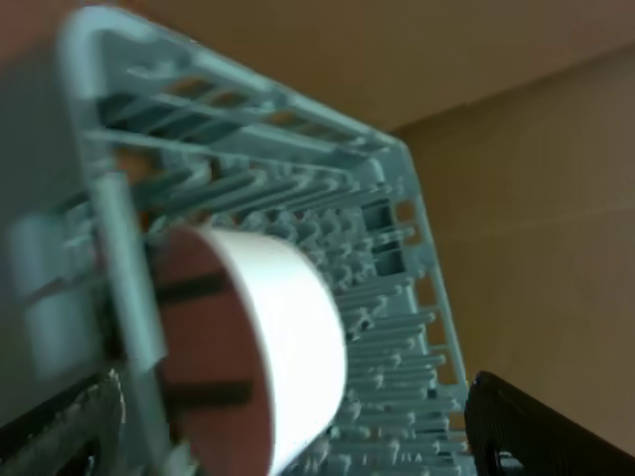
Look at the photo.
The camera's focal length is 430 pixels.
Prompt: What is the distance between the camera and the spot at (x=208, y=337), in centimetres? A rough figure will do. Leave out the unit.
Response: 15

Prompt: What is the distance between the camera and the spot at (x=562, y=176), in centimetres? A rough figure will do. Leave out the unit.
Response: 59

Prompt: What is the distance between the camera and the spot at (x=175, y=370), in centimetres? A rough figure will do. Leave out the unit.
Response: 15

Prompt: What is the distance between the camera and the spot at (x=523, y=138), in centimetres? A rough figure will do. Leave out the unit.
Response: 61

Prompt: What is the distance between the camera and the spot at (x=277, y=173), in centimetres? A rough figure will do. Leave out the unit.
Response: 36

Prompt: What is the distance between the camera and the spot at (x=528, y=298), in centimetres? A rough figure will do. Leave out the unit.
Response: 59

